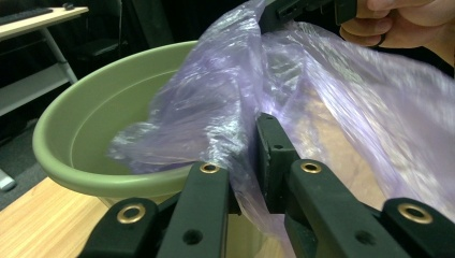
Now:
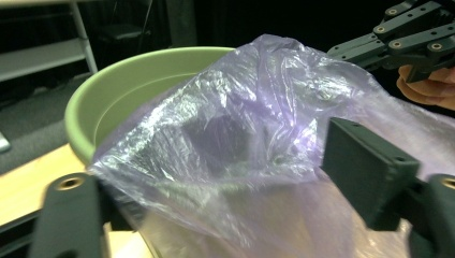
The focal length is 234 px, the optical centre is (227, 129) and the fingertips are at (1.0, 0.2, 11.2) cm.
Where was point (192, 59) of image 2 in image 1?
[160, 59]
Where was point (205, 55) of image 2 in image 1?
[172, 52]
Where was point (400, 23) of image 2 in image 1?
out of view
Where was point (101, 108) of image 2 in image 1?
[72, 125]
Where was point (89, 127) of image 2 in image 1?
[61, 146]
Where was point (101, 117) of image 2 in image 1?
[75, 136]
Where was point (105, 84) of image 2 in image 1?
[77, 99]
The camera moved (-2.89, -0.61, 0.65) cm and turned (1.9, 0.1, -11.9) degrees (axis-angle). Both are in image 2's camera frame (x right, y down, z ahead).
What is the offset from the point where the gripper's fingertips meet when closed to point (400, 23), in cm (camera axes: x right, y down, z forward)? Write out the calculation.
In image 1: out of view, so can't triangulate
Estimated depth ≈ 17.9 cm
Right of the camera ≈ 13.4 cm
Down from the camera ≈ -8.2 cm
Offset = (right, down, depth) − fingertips = (13.4, -8.2, 17.9) − (1.0, 0.2, 11.2) = (12.4, -8.4, 6.7) cm
Between the fingers? no
